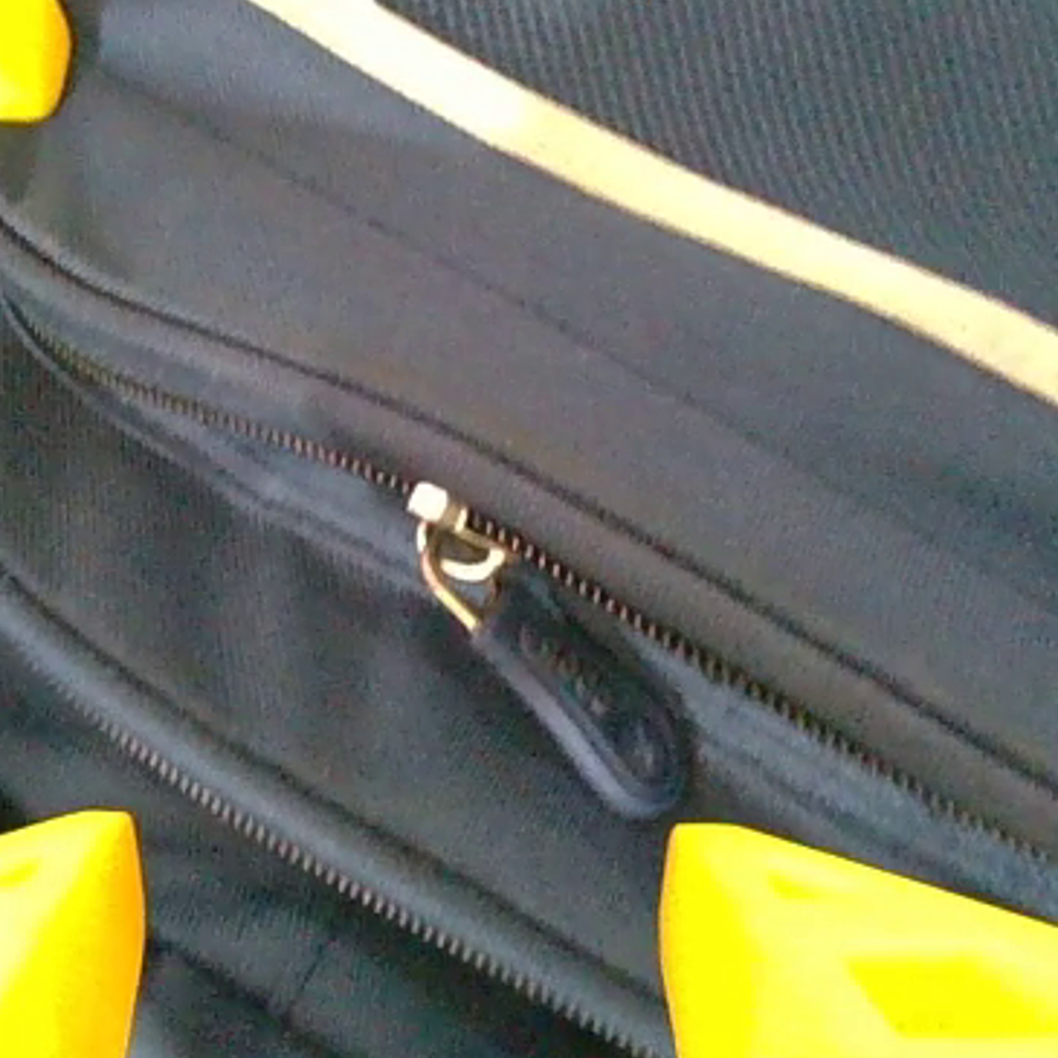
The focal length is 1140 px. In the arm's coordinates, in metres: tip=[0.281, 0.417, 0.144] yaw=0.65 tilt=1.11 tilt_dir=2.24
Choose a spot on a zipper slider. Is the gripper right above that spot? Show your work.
Zipper slider: at (586, 691)
Going straight down, the gripper lands at: (421, 1015)
Gap right in the image ≈ 0.019 m
Gap up in the image ≈ 0.026 m
Image right, in the arm's axes = (cos(yaw), sin(yaw)) = (cos(0.65), sin(0.65)) = (0.796, 0.605)
Image up, in the arm's axes = (-sin(yaw), cos(yaw)) = (-0.605, 0.796)
Move = gap right * image right + gap up * image up = 0.019 * (0.796, 0.605) + 0.026 * (-0.605, 0.796) = (-0.001, 0.032) m
Goal = tip + move = (0.281, 0.417) + (-0.001, 0.032) = (0.280, 0.449) m
Length of the move = sqrt((-0.001)^2 + 0.032^2) = 0.032 m
Lined up (within 0.02 m)? 0.032 >= 0.02, so no
